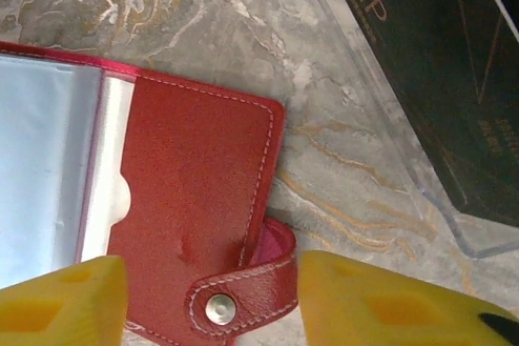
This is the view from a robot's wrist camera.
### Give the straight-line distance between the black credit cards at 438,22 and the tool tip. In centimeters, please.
approximately 7.6 cm

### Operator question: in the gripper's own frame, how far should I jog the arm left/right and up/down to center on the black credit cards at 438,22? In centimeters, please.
5.1 cm to the right, 5.2 cm up

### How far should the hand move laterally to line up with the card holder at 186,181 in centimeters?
0.9 cm to the left

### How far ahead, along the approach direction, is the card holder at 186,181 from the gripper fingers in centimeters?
approximately 5.6 cm

